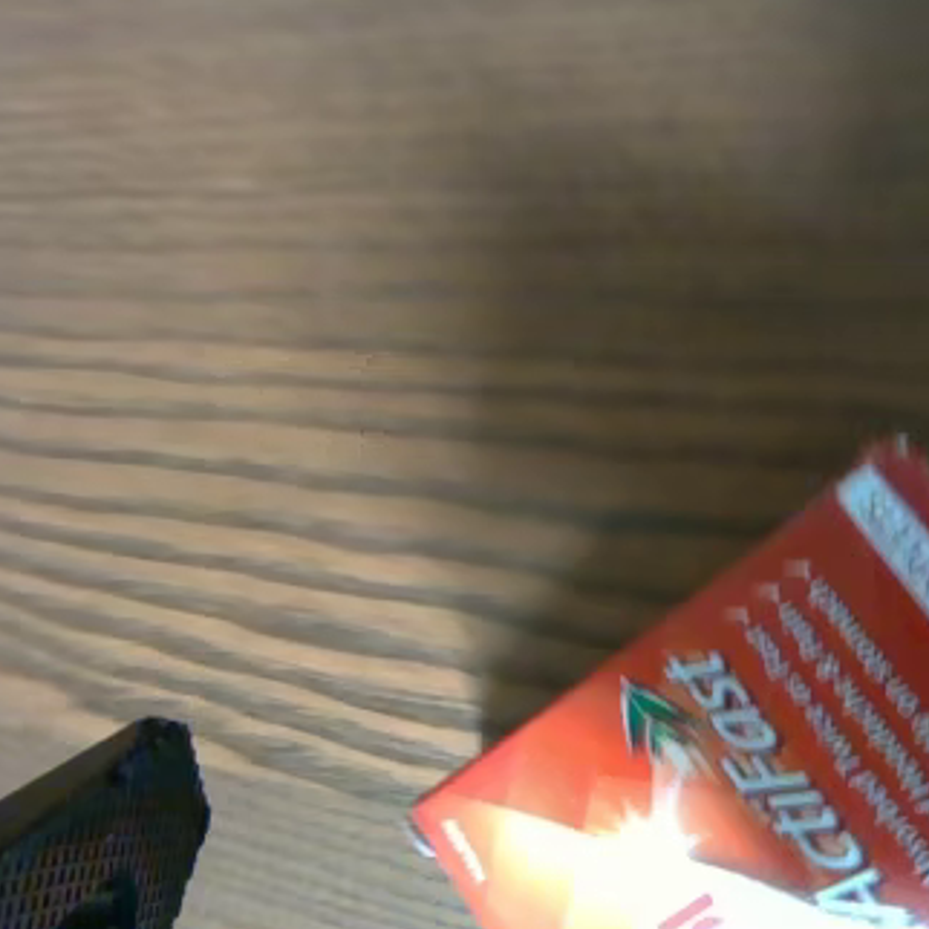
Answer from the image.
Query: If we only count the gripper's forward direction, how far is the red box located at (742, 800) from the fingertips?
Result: 0.017 m
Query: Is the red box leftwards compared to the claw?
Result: nope
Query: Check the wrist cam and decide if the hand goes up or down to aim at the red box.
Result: down
